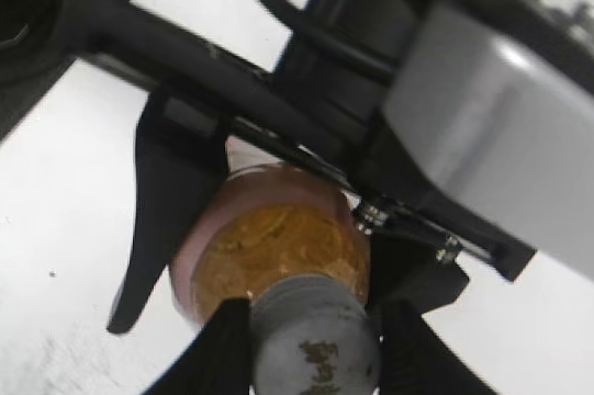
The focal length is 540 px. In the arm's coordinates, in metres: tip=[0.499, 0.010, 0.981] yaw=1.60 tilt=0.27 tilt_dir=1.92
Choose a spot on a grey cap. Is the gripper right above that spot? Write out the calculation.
Grey cap: pixel (315, 356)
Spot straight below the gripper: (318, 344)
Offset right in the picture: about -0.004 m
Offset up in the picture: about 0.003 m
Picture right, in the arm's axes = (cos(yaw), sin(yaw)) = (cos(1.60), sin(1.60)) = (-0.029, 1.000)
Picture up, in the arm's axes = (-sin(yaw), cos(yaw)) = (-1.000, -0.029)
Move = offset right * picture right + offset up * picture up = -0.004 * (-0.029, 1.000) + 0.003 * (-1.000, -0.029) = (-0.003, -0.004) m
New position = tip + move = (0.499, 0.010) + (-0.003, -0.004) = (0.496, 0.006) m
Length of the move = sqrt((-0.003)^2 + (-0.004)^2) = 0.005 m
Lined up (within 0.02 m)? 0.005 < 0.02, so yes
